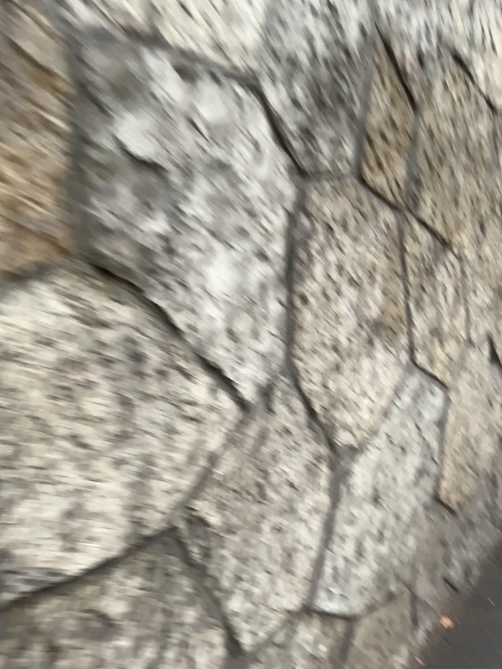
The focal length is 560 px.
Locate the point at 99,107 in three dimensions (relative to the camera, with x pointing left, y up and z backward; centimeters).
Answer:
(18, 26, -65)

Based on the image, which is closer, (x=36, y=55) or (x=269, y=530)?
(x=36, y=55)

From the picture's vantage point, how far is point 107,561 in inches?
29.4

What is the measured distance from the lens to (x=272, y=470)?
998mm

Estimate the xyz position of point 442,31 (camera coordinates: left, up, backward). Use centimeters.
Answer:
(-46, 71, -134)

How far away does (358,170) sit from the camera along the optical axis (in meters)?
1.12

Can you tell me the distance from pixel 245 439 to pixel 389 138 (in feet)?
2.38

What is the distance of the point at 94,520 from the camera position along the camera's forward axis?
2.35 feet

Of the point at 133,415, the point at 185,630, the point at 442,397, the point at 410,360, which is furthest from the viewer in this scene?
the point at 442,397

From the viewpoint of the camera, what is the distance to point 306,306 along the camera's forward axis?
103 centimetres

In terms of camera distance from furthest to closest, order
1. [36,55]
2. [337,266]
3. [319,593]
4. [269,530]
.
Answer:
1. [319,593]
2. [337,266]
3. [269,530]
4. [36,55]

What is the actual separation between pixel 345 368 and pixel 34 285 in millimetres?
703

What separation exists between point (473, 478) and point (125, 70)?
1.49 meters

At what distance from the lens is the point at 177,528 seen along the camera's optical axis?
2.74ft

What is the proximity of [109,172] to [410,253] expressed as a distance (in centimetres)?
86

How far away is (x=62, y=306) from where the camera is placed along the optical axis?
2.11ft

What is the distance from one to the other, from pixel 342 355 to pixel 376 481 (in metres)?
0.37

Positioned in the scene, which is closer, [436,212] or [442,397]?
[436,212]

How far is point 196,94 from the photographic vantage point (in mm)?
769

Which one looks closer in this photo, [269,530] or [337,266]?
[269,530]

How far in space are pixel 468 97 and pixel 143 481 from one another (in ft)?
4.43

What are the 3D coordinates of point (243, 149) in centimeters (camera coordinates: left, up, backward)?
(1, 28, -86)

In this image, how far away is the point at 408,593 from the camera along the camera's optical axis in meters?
1.56
